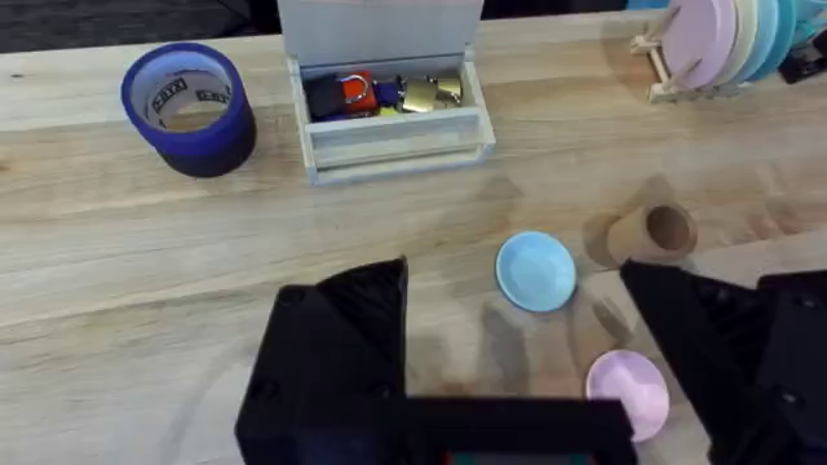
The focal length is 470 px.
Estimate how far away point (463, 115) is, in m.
0.460
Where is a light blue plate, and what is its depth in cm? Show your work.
Position in the image: (535, 264)
Edge pixels: (495, 271), (575, 271)
Apparent span = 575 - 495 = 80 px
Actual span ≈ 8.0 cm
Distance = focal length * actual span / apparent span = 470 * 8.0 / 80 = 47.0 cm
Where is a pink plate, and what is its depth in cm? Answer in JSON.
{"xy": [624, 379], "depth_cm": 43.8}
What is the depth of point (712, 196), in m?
0.521
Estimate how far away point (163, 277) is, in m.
0.416
